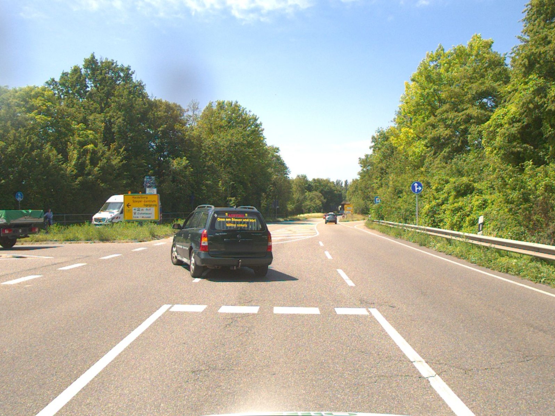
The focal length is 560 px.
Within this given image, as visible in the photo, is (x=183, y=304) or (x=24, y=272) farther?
(x=24, y=272)

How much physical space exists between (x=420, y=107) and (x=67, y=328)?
33359mm

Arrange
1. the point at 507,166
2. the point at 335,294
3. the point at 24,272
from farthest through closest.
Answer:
the point at 507,166, the point at 24,272, the point at 335,294

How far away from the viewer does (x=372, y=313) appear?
8223 millimetres

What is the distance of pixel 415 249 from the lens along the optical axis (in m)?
20.8

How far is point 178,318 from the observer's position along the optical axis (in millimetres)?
7596

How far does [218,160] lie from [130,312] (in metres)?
70.4

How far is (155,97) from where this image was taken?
55.3 m

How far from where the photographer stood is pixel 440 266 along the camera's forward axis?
14851mm

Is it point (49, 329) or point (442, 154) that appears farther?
point (442, 154)

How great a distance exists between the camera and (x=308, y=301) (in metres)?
9.14

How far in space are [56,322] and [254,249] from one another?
4.80 meters

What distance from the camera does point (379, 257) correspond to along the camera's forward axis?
1723 centimetres

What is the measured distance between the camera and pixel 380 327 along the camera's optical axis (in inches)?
283

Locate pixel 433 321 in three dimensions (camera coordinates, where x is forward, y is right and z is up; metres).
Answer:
(7.46, 2.09, -1.45)

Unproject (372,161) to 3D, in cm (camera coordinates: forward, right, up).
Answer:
(6168, 1049, 492)

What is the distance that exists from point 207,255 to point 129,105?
42.5 m

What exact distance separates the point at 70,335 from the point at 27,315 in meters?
1.41

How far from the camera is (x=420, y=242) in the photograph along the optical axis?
2352cm

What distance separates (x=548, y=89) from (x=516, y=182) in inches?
149

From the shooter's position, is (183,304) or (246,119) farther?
(246,119)

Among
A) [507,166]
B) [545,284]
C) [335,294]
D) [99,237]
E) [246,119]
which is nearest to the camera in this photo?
[335,294]

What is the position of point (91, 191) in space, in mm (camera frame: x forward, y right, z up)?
(46332, -15340, 1331)
